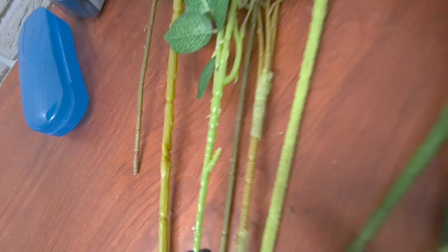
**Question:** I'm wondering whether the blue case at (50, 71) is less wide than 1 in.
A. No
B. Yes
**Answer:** A.

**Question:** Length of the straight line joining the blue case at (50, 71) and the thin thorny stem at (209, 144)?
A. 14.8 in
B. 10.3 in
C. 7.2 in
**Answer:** C.

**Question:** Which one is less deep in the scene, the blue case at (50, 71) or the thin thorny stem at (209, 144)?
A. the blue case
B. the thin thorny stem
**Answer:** B.

